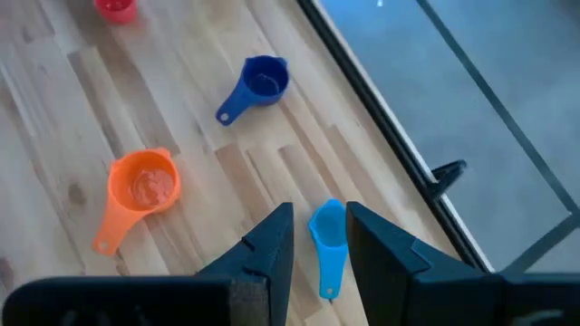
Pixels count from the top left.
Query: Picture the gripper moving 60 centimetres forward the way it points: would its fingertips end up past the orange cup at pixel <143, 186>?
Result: yes
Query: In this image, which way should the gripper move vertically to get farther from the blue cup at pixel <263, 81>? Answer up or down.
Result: down
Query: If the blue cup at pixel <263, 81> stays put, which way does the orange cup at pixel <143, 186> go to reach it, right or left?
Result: right
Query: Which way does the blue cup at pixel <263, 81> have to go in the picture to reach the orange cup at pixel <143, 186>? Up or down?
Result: down
